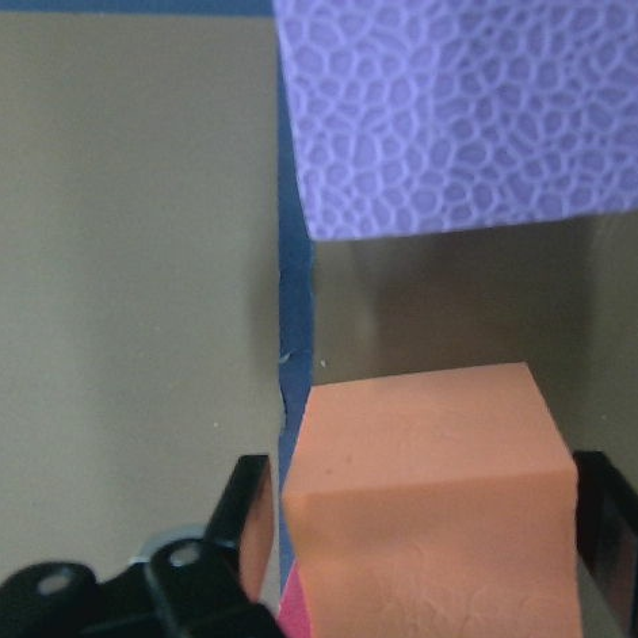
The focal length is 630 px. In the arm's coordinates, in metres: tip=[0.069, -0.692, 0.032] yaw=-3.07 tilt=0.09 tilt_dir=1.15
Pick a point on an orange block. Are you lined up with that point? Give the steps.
Orange block: at (430, 497)
Spot straight below the gripper: (422, 476)
Gap right in the picture ~ 0.001 m
Gap up in the picture ~ 0.013 m (measured in the arm's xy plane; from this camera angle, the point appears below the landing spot)
Picture right, in the arm's axes = (cos(yaw), sin(yaw)) = (cos(-3.07), sin(-3.07)) = (-0.997, -0.072)
Picture up, in the arm's axes = (-sin(yaw), cos(yaw)) = (0.072, -0.997)
Move = gap right * picture right + gap up * picture up = 0.001 * (-0.997, -0.072) + 0.013 * (0.072, -0.997) = (0.000, -0.013) m
Goal = tip + move = (0.069, -0.692) + (0.000, -0.013) = (0.069, -0.705) m
Length of the move = sqrt(0.000**2 + (-0.013)**2) = 0.013 m
Lined up (within 0.02 m)? 0.013 < 0.02, so yes
